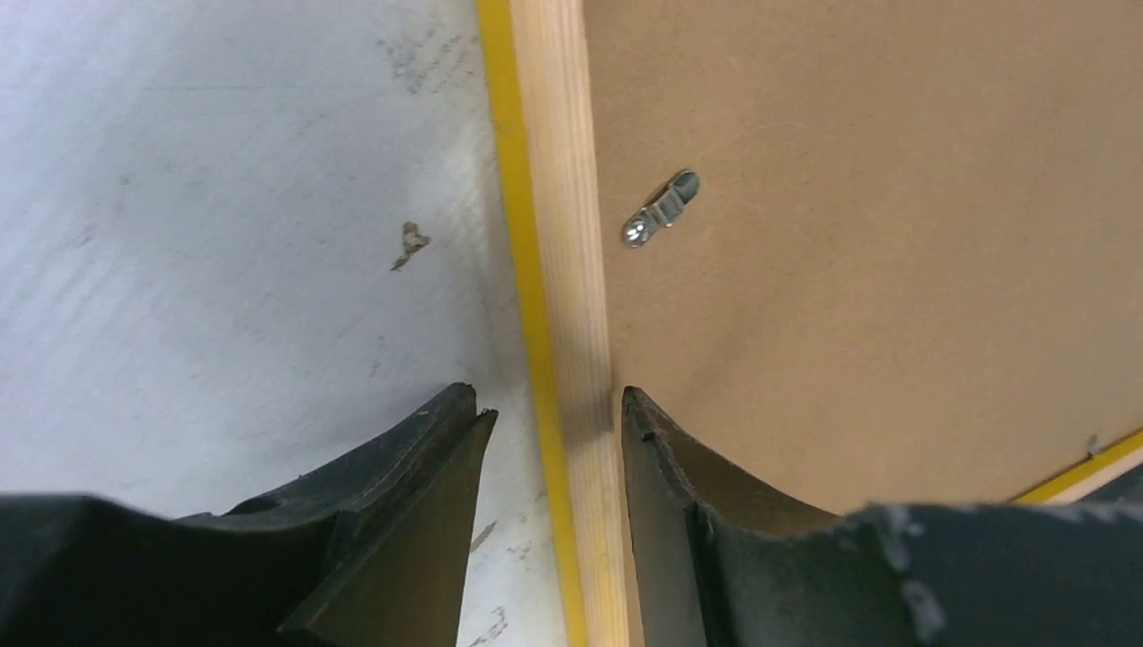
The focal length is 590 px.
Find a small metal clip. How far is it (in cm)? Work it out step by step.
Position in the image: (657, 216)
Endpoints: (626, 243), (697, 178)
Apparent size = √((697 − 626)² + (243 − 178)²) = 96 px
Real size ≈ 2.4 cm
Depth = focal length × real size / apparent size = 590 × 2.4 / 96 = 14.8 cm
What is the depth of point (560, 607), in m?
0.201
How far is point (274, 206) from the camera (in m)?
0.115
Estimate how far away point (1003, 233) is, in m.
0.210
